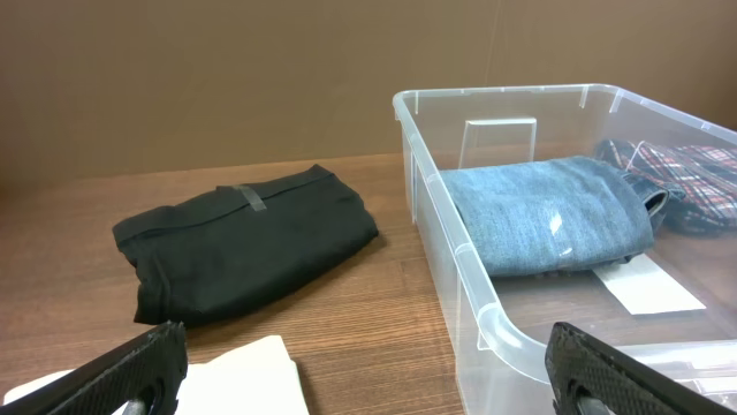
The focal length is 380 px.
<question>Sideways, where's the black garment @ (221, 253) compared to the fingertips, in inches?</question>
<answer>5.4 left</answer>
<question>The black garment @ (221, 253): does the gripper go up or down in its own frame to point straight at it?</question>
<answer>down</answer>
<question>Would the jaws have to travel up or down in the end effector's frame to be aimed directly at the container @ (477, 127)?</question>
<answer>down</answer>
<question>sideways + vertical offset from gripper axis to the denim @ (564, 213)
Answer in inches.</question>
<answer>7.1 right and 3.3 down</answer>
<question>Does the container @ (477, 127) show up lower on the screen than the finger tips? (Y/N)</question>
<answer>N</answer>
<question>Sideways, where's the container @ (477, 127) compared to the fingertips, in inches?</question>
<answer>5.3 right</answer>
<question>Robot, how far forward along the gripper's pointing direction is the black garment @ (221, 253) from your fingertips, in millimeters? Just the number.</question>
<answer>220</answer>
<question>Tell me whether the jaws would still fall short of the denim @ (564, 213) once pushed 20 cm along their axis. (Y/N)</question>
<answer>Y</answer>
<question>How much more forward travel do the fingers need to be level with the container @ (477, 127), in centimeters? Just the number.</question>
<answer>39.3</answer>
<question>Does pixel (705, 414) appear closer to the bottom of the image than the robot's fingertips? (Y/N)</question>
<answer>Y</answer>
